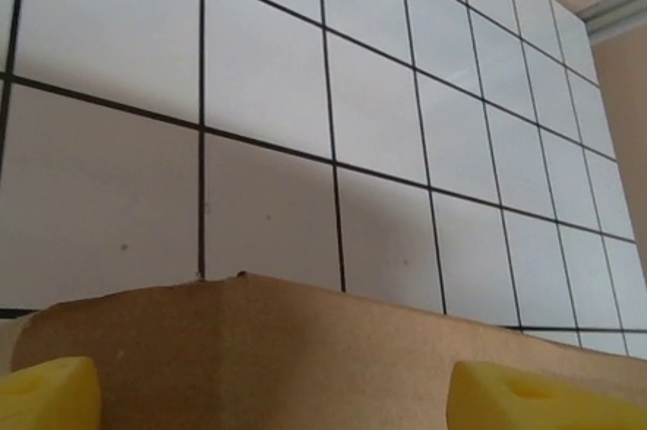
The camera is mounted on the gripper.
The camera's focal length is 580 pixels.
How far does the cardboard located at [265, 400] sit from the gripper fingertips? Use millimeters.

2

